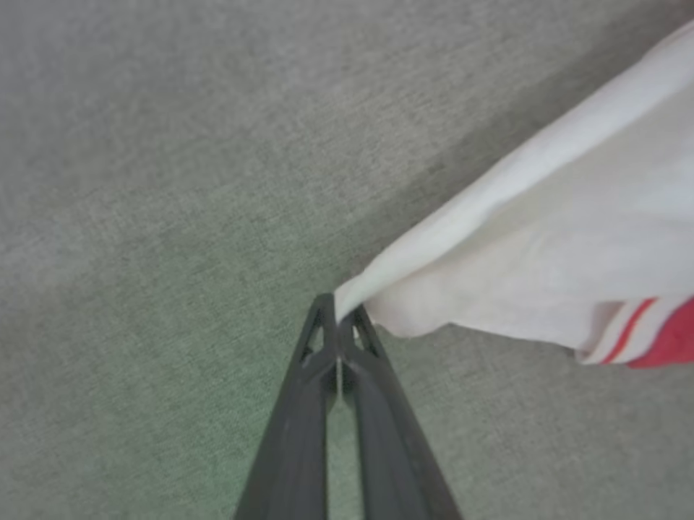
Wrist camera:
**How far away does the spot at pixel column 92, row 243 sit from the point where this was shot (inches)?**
Roughly 5.0 inches.

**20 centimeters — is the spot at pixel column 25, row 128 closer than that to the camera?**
Yes.

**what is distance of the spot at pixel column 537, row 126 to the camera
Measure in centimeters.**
Close to 12.0 centimeters.

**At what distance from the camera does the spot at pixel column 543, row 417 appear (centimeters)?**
Maybe 12.2 centimeters.

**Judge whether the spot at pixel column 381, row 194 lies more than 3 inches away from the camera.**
Yes.

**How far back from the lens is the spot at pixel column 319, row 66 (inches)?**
Depth: 4.9 inches.

